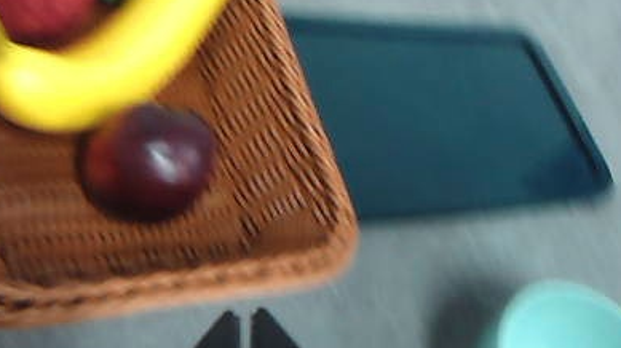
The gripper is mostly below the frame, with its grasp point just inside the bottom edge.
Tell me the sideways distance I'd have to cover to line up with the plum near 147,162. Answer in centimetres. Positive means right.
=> -4.6
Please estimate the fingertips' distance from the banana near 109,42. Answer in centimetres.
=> 27.6
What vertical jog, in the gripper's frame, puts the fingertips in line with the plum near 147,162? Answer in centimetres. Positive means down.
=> 4.6
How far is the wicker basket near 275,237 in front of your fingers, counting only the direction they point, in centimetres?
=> 23.4
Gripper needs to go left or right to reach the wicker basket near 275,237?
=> right
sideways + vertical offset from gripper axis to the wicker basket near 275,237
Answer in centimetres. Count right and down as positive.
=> 1.4, 10.0
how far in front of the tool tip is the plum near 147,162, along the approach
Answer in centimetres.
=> 20.1
